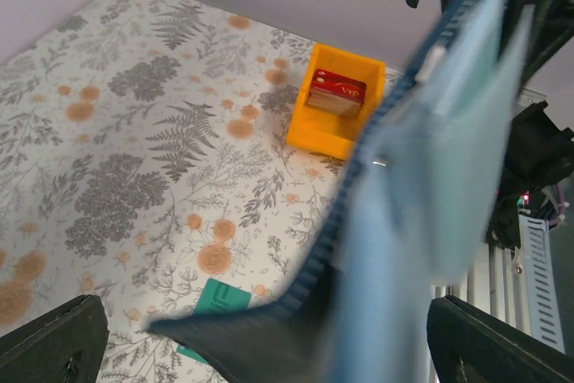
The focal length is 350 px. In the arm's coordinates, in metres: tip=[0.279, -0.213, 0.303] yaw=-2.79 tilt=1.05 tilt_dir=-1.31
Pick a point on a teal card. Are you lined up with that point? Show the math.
Teal card: at (223, 298)
Spot straight below the gripper: below the picture
Offset right in the picture ≈ -0.009 m
Offset up in the picture ≈ 0.095 m
Picture right, in the arm's axes = (cos(yaw), sin(yaw)) = (cos(-2.79), sin(-2.79)) = (-0.939, -0.344)
Picture up, in the arm's axes = (-sin(yaw), cos(yaw)) = (0.344, -0.939)
Move = offset right · picture right + offset up · picture up = -0.009 · (-0.939, -0.344) + 0.095 · (0.344, -0.939) = (0.041, -0.086) m
Target = tip + move = (0.279, -0.213) + (0.041, -0.086) = (0.320, -0.299) m
Distance to move = √(0.041² + (-0.086)²) = 0.095 m
Lined up (within 0.02 m)? 0.095 ≥ 0.02, so no
